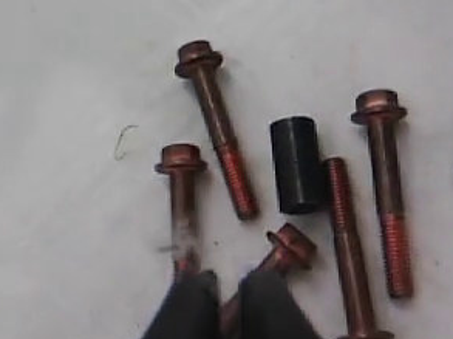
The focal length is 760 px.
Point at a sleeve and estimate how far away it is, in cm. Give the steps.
Pixel: (300, 163)
Edges: (294, 116), (305, 214)
Span in pixels = sqrt((305 - 294)**2 + (214 - 116)**2) = 99 px
Physical span ~ 3.7 cm
Distance from the camera = focal length * physical span / span in pixels = 760 * 3.7 / 99 = 28.4 cm
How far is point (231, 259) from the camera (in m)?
0.285
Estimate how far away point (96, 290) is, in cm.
29.6
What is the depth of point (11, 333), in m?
0.301
